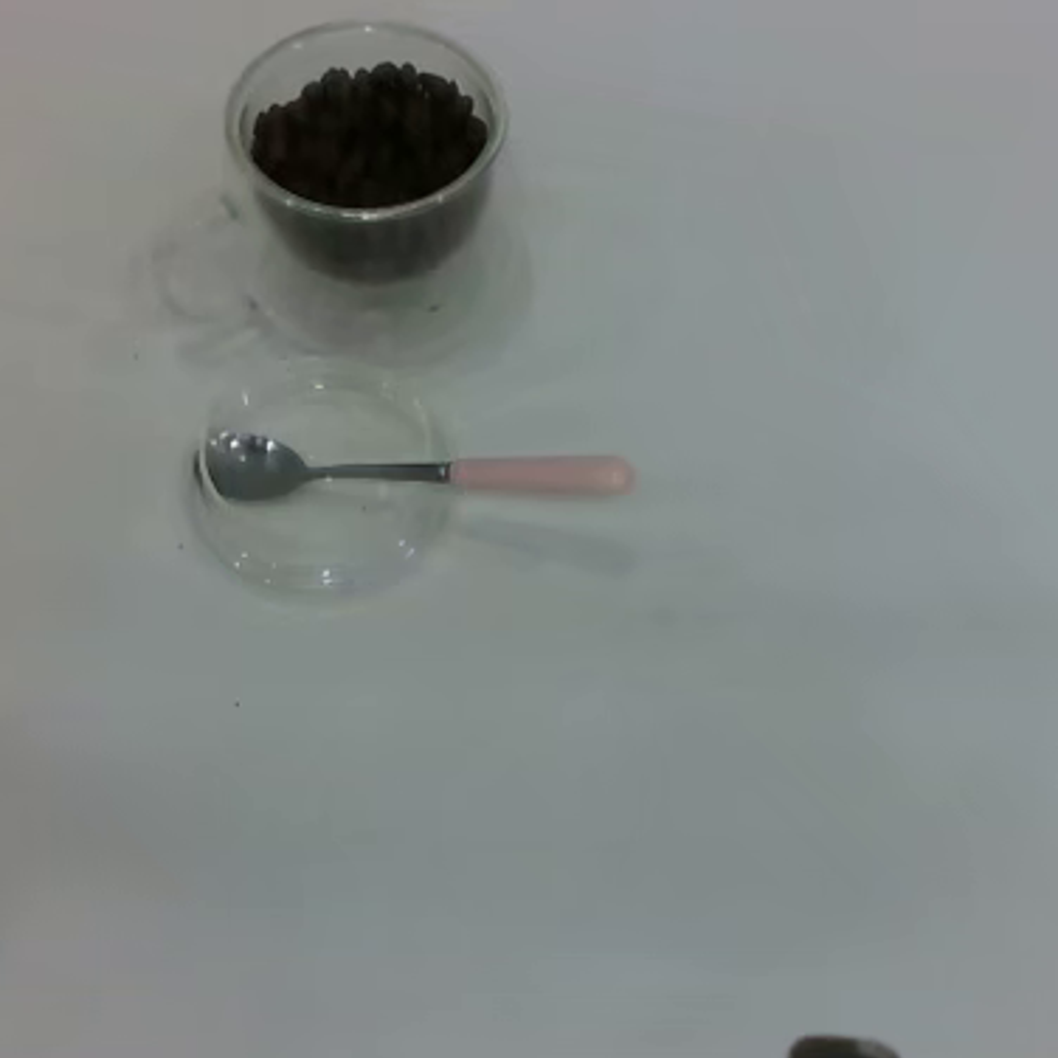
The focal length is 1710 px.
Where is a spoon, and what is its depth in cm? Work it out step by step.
Pixel: (249, 465)
Endpoints: (198, 463), (625, 491)
Apparent span = √((625 − 198)² + (491 − 463)²) = 428 px
True span ≈ 13.8 cm
Depth = focal length × true span / apparent span = 1710 × 13.8 / 428 = 55.1 cm
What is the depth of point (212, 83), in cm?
64.9
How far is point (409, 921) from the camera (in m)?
0.487
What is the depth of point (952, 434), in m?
0.573
